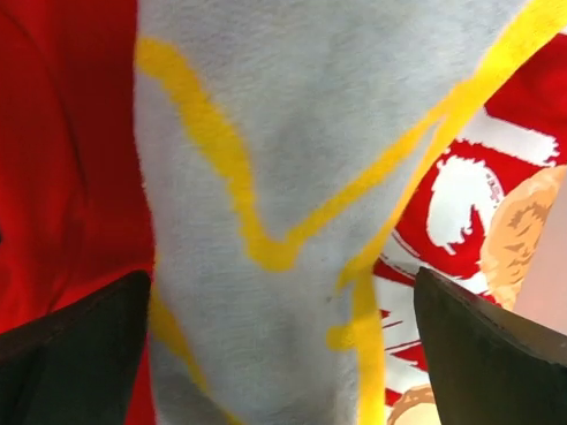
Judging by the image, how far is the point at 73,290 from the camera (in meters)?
0.140

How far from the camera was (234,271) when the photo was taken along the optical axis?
0.333 ft

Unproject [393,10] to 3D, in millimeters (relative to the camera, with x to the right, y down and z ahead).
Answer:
(19, -36, 80)

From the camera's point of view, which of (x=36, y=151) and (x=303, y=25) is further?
(x=36, y=151)

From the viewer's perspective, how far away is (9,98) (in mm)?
112

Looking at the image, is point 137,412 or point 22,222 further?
point 137,412

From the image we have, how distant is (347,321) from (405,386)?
49 mm

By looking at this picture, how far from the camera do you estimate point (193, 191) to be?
94 millimetres

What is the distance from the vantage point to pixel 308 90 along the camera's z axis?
3.35 inches

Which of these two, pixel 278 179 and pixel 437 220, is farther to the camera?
pixel 437 220

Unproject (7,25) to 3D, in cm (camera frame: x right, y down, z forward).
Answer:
(-6.8, -4.6, 11.0)

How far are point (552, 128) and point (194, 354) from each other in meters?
0.116

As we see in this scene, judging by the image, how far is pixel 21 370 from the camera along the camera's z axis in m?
0.075

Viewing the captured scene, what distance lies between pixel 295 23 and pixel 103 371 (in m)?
0.091

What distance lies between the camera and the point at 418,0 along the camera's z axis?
80mm

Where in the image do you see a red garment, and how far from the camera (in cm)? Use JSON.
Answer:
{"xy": [17, 114], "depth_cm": 11.5}

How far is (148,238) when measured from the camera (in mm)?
143

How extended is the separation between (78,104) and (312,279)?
0.082 meters
